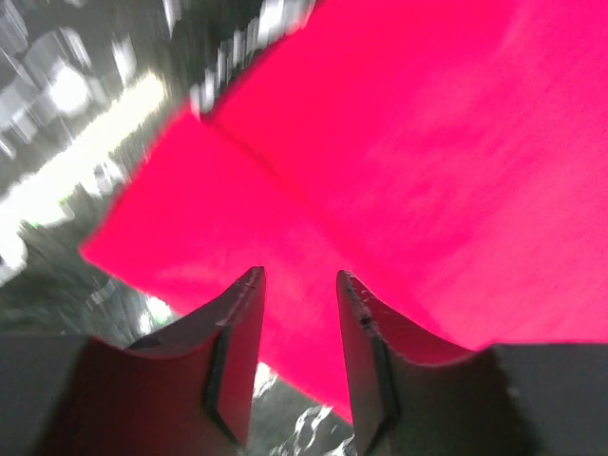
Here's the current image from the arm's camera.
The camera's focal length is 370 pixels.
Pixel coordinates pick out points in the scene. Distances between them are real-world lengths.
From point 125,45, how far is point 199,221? It's about 3.7 inches.
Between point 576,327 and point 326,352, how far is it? ~8.7 inches
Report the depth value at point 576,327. Point 576,327 sits about 12.3 inches away.
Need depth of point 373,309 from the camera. About 4.0 inches from the camera.
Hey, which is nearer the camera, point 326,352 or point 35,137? It's point 35,137.
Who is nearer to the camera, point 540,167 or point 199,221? Closer: point 199,221
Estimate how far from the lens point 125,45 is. That's 7.0 inches.
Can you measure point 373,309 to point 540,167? Around 8.7 inches, point to point.
